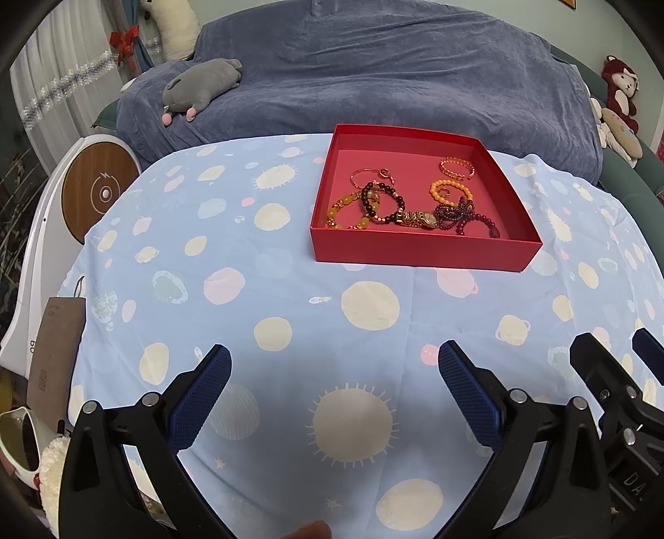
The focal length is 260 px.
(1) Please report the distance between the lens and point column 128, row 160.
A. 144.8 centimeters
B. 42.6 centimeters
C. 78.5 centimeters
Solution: C
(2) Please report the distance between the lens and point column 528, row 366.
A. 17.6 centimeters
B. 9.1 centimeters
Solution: A
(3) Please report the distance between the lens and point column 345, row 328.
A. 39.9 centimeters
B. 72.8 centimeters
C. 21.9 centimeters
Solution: C
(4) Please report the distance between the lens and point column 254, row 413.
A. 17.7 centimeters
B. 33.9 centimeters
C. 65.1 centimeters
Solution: A
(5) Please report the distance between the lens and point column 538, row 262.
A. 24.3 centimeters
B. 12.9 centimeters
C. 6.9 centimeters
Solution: A
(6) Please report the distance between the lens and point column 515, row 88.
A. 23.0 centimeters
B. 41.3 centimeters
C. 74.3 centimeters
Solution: C
